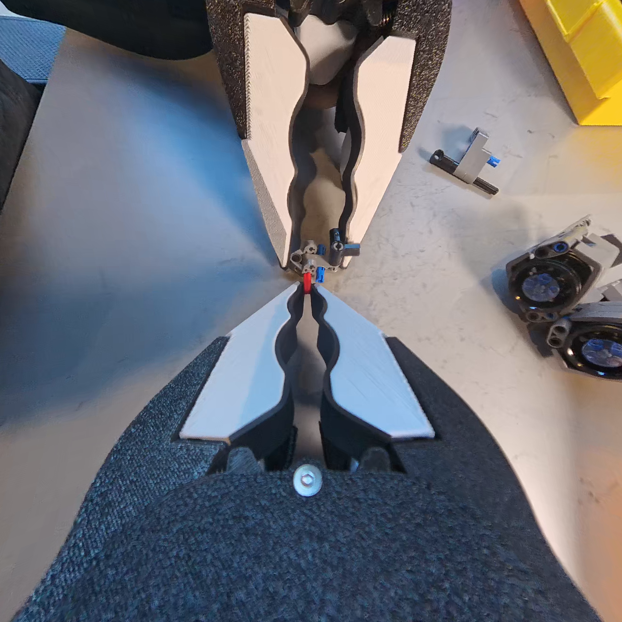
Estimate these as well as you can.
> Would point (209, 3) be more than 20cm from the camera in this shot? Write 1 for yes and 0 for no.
0
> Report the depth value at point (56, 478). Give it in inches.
4.7
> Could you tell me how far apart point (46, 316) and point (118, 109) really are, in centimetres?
14.7
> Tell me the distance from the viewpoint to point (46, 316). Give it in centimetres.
13.8
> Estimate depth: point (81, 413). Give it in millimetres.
128
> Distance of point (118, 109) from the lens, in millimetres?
178
